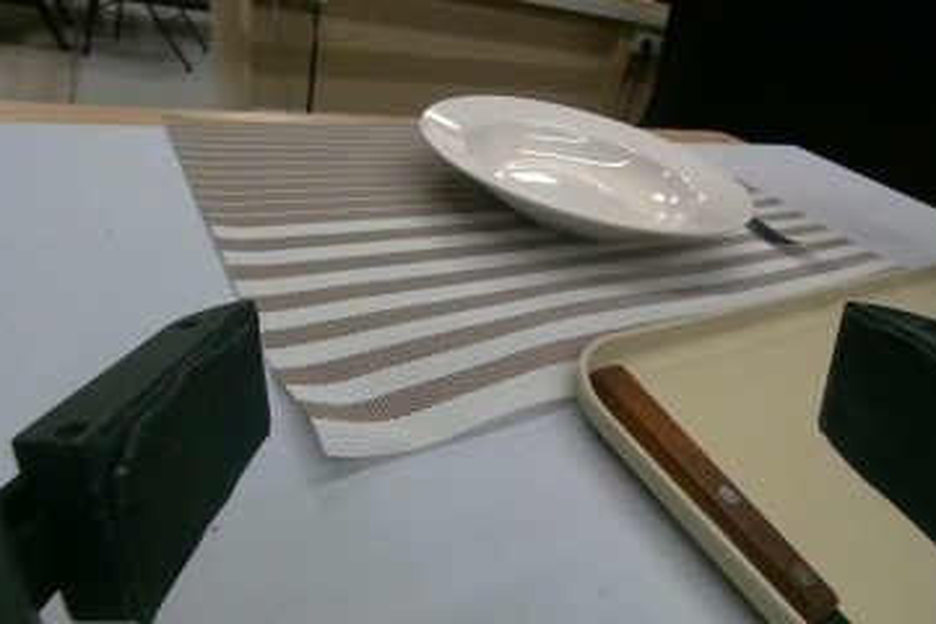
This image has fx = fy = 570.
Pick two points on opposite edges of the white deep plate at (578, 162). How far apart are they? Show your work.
True size ≈ 19.9 cm
Edges: (419, 118), (743, 226)
Apparent size = √((743 − 419)² + (226 − 118)²) = 342 px
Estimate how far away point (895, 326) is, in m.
0.079
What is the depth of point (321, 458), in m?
0.167
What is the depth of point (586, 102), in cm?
193.9
